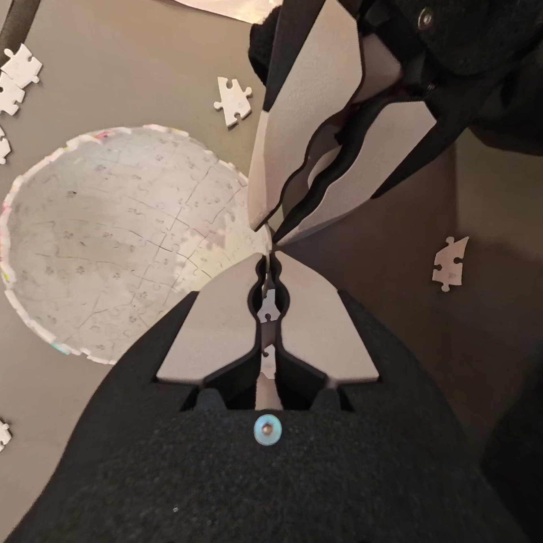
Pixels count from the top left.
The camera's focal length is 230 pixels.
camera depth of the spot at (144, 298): 17.5 centimetres
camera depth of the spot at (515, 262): 18.9 centimetres
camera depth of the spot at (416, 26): 8.2 centimetres
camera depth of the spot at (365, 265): 19.7 centimetres
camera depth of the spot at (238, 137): 19.8 centimetres
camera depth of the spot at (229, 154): 19.9 centimetres
